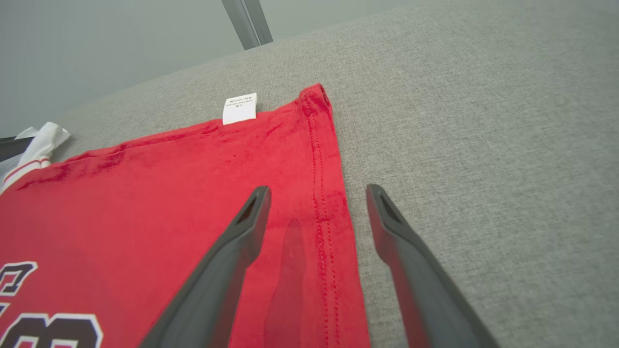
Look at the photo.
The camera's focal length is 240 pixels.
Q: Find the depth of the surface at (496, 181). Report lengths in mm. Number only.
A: 124
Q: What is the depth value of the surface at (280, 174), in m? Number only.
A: 0.156
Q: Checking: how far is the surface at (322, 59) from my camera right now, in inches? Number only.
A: 9.1
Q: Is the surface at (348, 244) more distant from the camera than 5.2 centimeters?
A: yes
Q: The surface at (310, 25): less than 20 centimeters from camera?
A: no
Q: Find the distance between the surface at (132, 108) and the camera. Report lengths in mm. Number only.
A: 262
